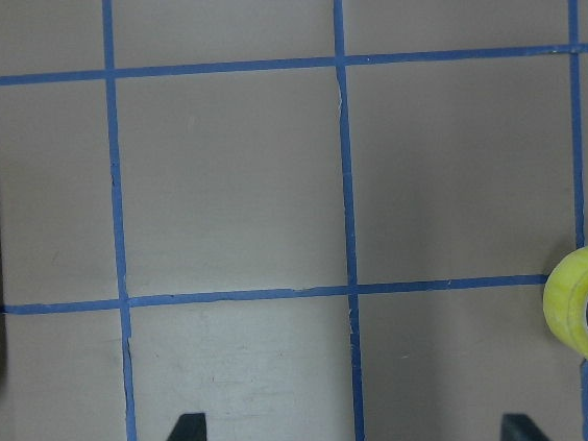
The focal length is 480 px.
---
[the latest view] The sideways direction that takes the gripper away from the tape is left.
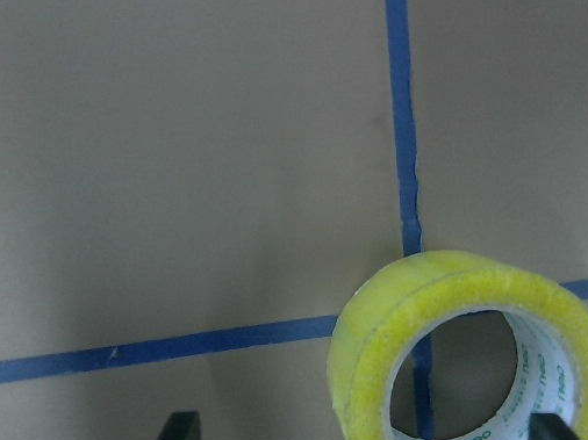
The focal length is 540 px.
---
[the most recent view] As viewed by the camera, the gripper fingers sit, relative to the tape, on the left.
